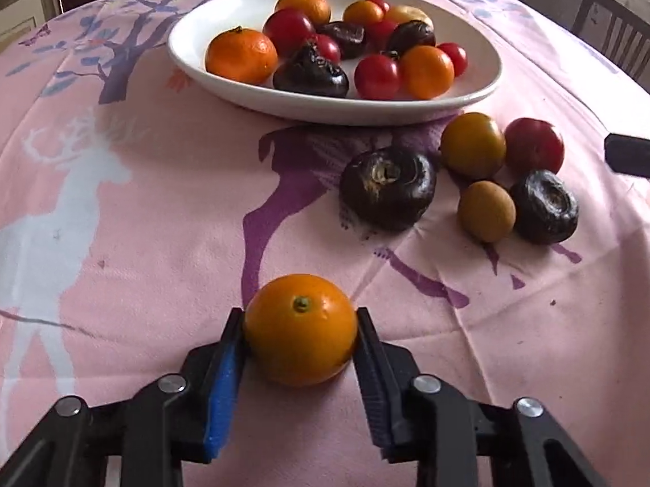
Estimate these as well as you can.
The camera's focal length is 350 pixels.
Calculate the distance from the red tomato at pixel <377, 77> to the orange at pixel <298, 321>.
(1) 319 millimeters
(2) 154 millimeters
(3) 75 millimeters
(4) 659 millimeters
2
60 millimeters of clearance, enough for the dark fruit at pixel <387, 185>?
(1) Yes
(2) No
1
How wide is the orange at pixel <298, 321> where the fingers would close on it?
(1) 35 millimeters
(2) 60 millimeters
1
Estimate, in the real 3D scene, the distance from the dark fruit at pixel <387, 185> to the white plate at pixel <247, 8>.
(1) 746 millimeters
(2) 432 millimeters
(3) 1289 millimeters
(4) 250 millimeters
4
